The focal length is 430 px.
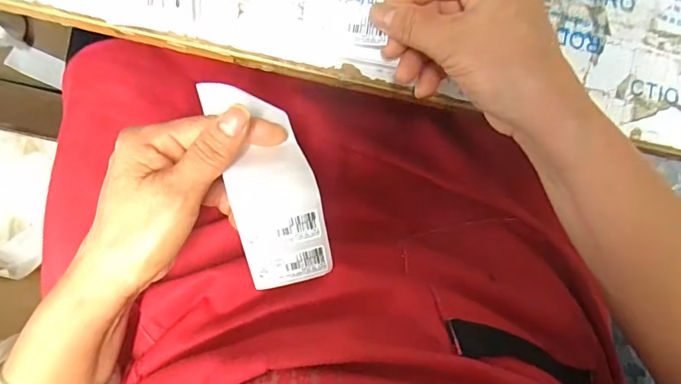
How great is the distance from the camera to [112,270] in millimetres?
225

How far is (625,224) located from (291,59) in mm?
226

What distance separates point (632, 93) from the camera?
335 mm

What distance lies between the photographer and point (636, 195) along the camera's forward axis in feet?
0.753

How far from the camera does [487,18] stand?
23.0 centimetres

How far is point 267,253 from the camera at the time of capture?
0.880 ft

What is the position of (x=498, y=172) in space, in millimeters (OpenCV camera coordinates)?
(133, -16, 365)

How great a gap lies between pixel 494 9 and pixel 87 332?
0.903ft

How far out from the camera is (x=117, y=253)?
0.735 feet

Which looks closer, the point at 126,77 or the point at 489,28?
the point at 489,28

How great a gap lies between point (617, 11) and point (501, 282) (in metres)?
0.225

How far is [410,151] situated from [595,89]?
0.503 feet

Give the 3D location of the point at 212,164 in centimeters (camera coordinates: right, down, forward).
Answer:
(-6.9, -1.5, 23.5)

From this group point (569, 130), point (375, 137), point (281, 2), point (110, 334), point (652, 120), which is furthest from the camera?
point (375, 137)

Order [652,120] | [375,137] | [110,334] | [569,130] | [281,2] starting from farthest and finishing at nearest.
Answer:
[375,137] → [652,120] → [281,2] → [110,334] → [569,130]

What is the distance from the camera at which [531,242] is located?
34.0cm

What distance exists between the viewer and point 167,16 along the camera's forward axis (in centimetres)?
27.6

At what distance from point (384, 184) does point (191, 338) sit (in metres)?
0.208

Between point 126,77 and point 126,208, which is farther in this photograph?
point 126,77

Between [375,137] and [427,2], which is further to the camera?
[375,137]

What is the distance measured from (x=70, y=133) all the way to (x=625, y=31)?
44.5cm

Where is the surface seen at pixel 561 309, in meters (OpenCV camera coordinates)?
(0.161, 0.085, 0.317)

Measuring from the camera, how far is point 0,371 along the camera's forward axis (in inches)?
9.07
